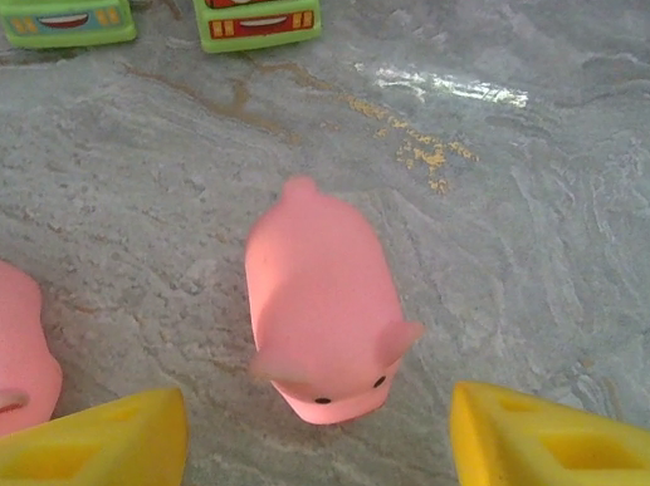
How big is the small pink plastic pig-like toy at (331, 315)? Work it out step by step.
Real size ≈ 3.7 cm
Edge pixels: (245, 252), (399, 365)
Size in pixels = √((399 − 245)² + (365 − 252)²) = 191 px
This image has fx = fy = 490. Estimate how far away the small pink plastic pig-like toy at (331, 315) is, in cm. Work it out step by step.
Depth = focal length × real size ÷ size in pixels = 490 × 3.7 ÷ 191 = 9.5 cm
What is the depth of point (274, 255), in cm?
9.4
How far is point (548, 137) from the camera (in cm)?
12.5
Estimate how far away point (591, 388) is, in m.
0.114
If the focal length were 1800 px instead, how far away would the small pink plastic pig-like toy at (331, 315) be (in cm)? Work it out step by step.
Depth = focal length × real size ÷ size in pixels = 1800 × 3.7 ÷ 191 = 34.9 cm
